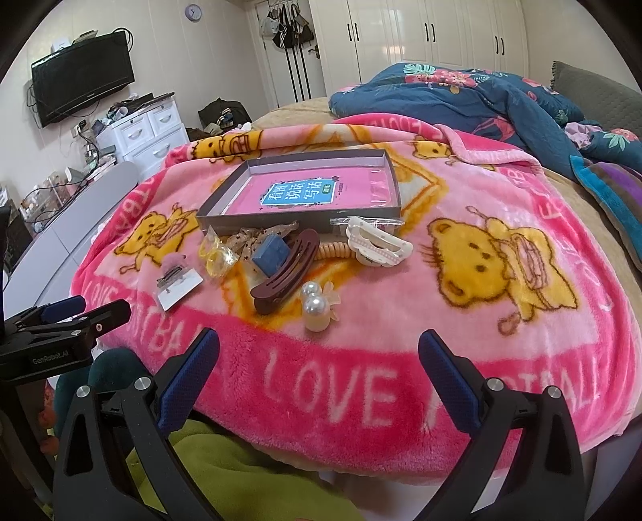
With the gripper opened to 4.7 cm, will the blue cube near [271, 255] fit between the fingers? Yes.
Okay, the shallow grey box near [317, 219] versus the blue cube near [271, 255]: which one's closer to the camera? The blue cube.
Need depth of the pink bear blanket near [504, 272] from the camera. 22.7 cm.
From where this photo was taken, how far away is the brown hair clip near [268, 295]? 23.7 cm.
